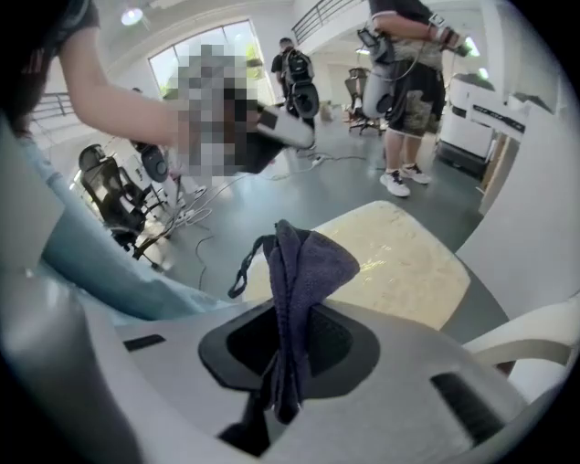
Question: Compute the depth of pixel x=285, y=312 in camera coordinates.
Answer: approximately 8.5 cm

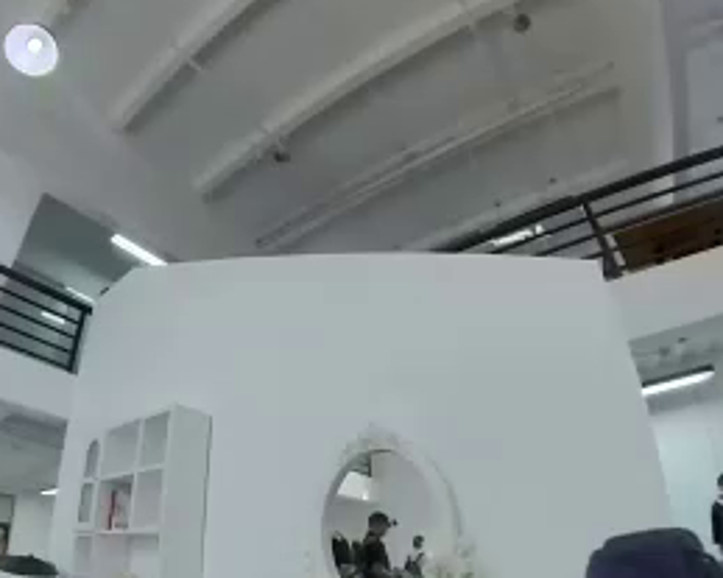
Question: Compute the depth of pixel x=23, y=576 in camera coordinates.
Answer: approximately 172.2 cm

